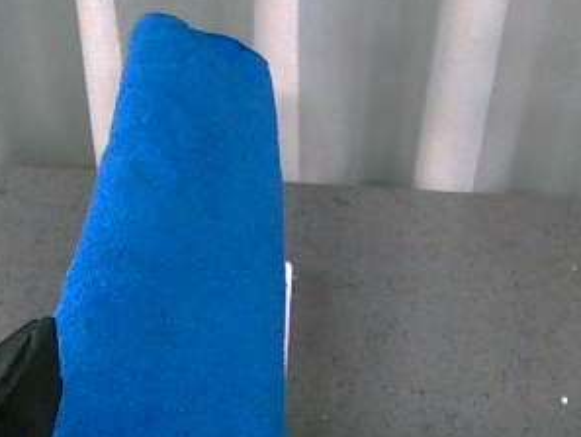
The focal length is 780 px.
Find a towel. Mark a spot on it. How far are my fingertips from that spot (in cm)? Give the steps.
Where the fingertips would meet: pixel (369, 352), depth ≈ 10.2 cm
Towel: pixel (175, 292), depth ≈ 33.4 cm
Ahead = object depth - fingertip depth = 33.4 - 10.2 = 23.2 cm
Right of the fingertips ≈ -6.3 cm
Down from the fingertips ≈ 2.3 cm
Distance = sqrt(ahead^2 + right^2 + down^2) = sqrt(23.2^2 + (-6.3)^2 + 2.3^2) = 24.1 cm
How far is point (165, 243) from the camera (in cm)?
35.3
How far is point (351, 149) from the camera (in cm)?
67.9
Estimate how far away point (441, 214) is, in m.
0.65
